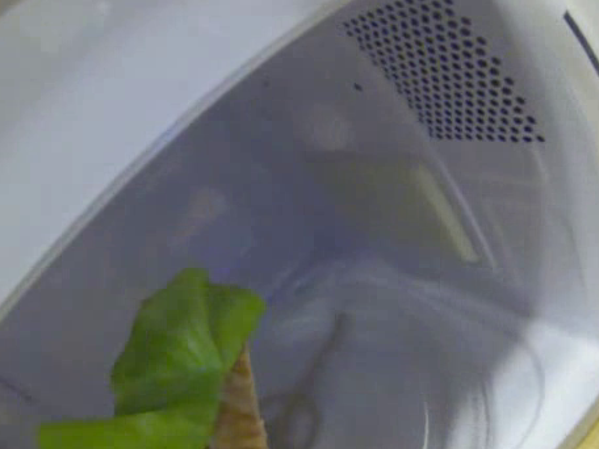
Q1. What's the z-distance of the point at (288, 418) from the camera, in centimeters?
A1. The point at (288, 418) sits about 21.1 centimeters away.

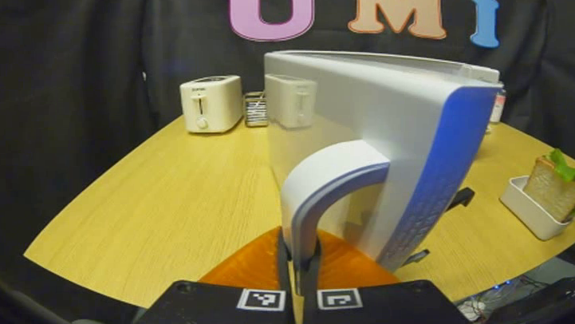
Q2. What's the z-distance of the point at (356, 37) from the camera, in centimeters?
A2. The point at (356, 37) sits about 67.5 centimeters away.

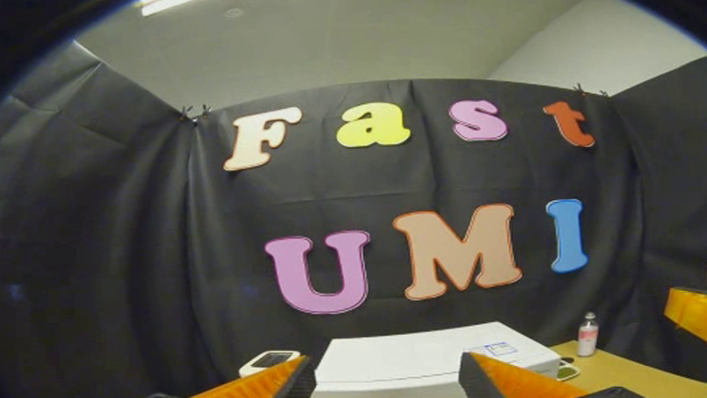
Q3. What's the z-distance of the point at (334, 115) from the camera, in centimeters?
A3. The point at (334, 115) sits about 88.1 centimeters away.

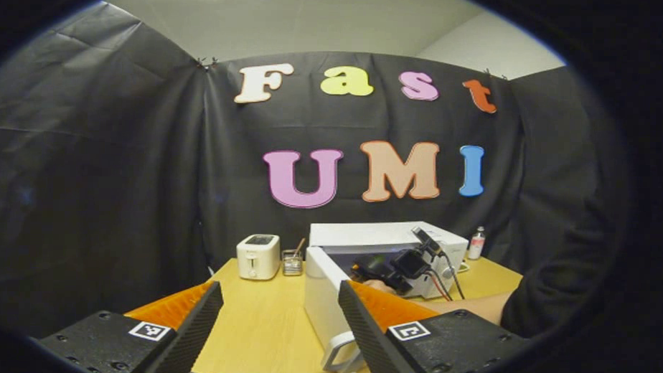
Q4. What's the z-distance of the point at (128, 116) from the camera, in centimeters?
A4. The point at (128, 116) sits about 49.2 centimeters away.

